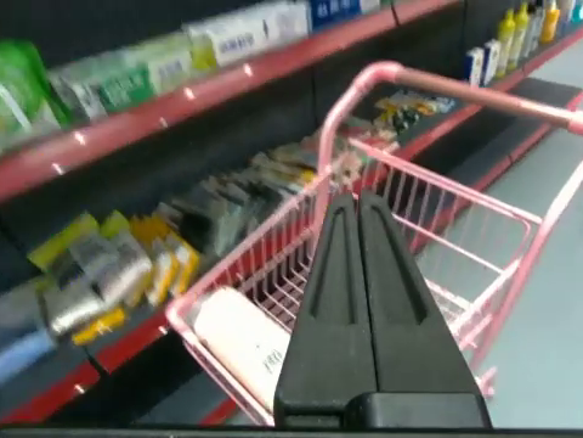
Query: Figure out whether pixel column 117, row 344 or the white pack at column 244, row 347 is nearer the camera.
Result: the white pack at column 244, row 347
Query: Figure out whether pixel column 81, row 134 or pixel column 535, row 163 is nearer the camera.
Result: pixel column 81, row 134
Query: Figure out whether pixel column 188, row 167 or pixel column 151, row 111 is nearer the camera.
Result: pixel column 151, row 111
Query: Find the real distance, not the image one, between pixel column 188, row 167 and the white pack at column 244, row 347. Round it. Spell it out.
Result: seventy-one centimetres
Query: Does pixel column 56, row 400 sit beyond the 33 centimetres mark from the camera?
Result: yep
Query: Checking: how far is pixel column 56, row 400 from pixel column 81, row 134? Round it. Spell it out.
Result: fifty-three centimetres
